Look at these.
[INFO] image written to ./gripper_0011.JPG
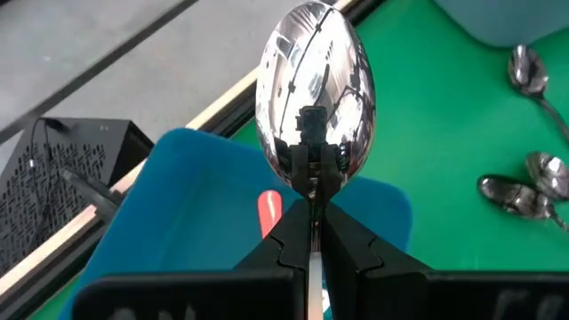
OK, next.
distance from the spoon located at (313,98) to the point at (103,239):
17.3 cm
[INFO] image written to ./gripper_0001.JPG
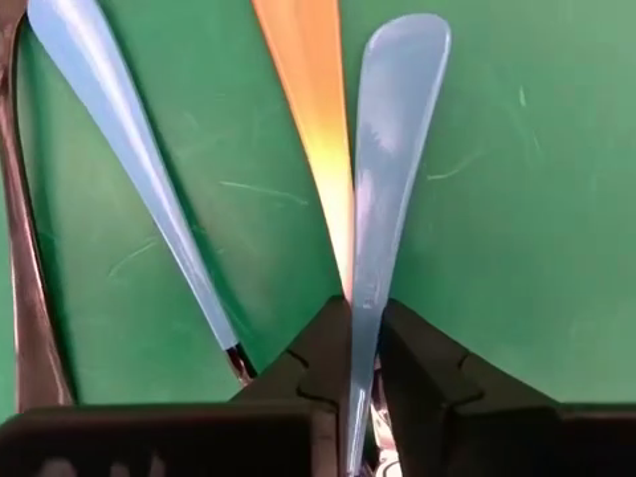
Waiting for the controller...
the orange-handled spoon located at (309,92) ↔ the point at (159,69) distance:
3.8 cm
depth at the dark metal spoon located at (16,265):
10.6 cm
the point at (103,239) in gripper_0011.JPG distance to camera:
18.0 cm
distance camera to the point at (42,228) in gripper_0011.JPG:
52.6 cm
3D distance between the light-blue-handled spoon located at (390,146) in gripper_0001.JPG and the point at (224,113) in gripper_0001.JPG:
4.1 cm
